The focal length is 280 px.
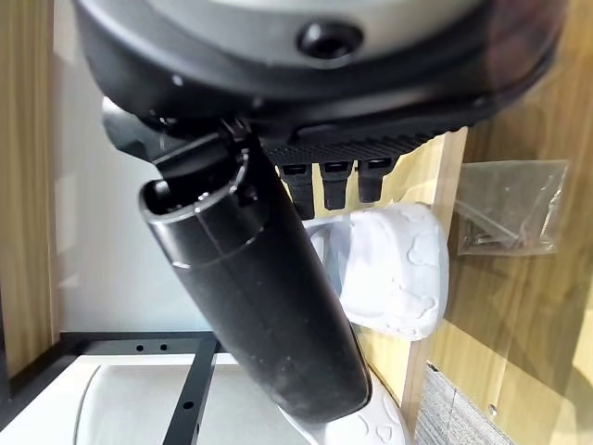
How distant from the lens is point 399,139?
6.6 centimetres

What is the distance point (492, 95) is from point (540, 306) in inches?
13.15

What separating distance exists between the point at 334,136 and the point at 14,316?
448 mm

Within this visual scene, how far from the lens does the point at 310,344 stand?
0.253 feet

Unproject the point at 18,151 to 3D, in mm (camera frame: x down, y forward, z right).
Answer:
(-94, 326, -322)

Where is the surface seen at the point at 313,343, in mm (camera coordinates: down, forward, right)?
(31, 77, 5)

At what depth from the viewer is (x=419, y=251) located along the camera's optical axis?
0.475 ft

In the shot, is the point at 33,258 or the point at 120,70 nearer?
the point at 120,70

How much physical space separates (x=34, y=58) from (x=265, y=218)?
0.456m

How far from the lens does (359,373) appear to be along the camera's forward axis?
94 millimetres

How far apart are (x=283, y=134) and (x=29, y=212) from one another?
0.436 meters

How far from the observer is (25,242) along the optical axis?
0.345 m

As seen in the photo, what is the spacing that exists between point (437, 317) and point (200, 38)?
15.4 centimetres

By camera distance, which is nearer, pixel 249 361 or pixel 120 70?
pixel 120 70

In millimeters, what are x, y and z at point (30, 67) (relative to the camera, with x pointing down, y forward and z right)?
(-194, 326, -310)

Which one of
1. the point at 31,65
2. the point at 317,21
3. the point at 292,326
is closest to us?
the point at 317,21

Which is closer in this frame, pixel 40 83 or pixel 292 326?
pixel 292 326

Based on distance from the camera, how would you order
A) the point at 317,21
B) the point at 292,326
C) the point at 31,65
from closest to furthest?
the point at 317,21
the point at 292,326
the point at 31,65

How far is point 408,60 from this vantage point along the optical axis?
0.146 ft

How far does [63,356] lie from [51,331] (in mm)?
41

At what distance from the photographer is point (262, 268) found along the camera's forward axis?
0.207 feet

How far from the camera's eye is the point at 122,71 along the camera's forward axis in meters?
0.047

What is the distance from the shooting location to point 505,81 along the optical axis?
0.161 ft
